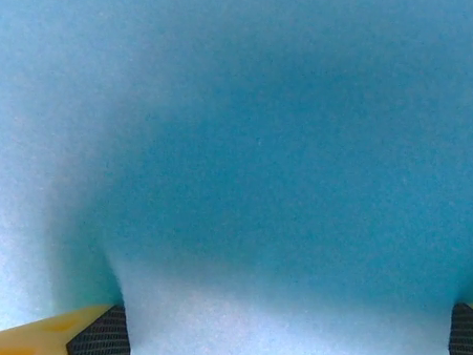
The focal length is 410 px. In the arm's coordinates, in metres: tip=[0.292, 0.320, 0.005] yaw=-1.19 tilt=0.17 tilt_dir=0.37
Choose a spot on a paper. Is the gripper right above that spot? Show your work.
Paper: at (281, 125)
Where the gripper would land: (288, 323)
Gap right in the image ≈ -0.001 m
Gap up in the image ≈ 0.046 m
Image right, in the arm's axes = (cos(yaw), sin(yaw)) = (cos(-1.19), sin(-1.19)) = (0.372, -0.928)
Image up, in the arm's axes = (-sin(yaw), cos(yaw)) = (0.928, 0.372)
Move = gap right × image right + gap up × image up = -0.001 × (0.372, -0.928) + 0.046 × (0.928, 0.372) = (0.042, 0.018) m
New position = tip + move = (0.292, 0.320) + (0.042, 0.018) = (0.334, 0.338) m
Length of the move = √(0.042² + 0.018²) = 0.046 m
Lined up (within 0.02 m)? 0.046 ≥ 0.02, so no
